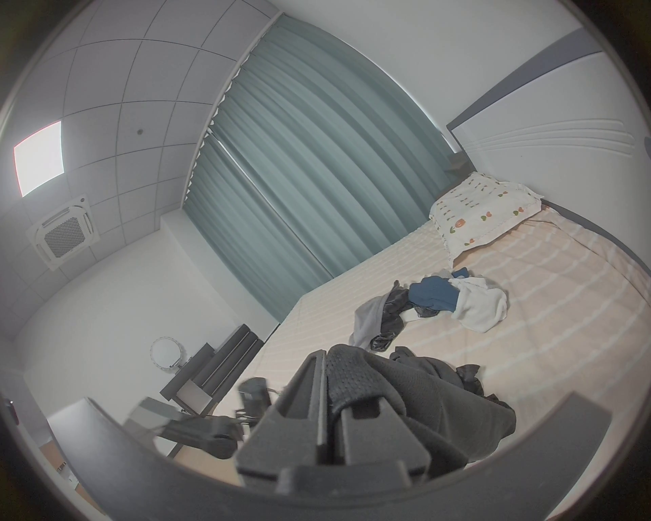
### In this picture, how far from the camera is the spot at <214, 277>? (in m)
2.65 metres

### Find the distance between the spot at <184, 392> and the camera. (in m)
1.68 metres

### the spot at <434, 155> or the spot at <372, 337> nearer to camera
The spot at <372, 337>

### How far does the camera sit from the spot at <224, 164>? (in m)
1.88 metres

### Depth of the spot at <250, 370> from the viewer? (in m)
1.13 metres

